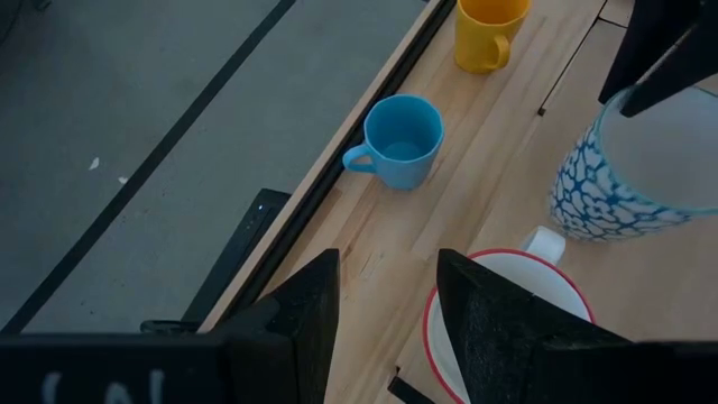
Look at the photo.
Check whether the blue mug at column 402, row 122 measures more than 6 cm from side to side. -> yes
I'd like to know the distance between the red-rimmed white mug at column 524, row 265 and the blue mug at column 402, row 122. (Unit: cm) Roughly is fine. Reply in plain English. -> The 3D distance between the red-rimmed white mug at column 524, row 265 and the blue mug at column 402, row 122 comes to 30 cm.
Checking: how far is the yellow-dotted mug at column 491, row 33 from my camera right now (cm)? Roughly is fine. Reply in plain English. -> Relative to the camera, the yellow-dotted mug at column 491, row 33 sits at a depth of 44 cm.
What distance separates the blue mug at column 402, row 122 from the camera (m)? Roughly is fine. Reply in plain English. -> The blue mug at column 402, row 122 sits 0.45 m from the camera.
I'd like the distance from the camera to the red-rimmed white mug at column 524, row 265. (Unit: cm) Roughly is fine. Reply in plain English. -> From the lens, the red-rimmed white mug at column 524, row 265 is about 19 cm away.
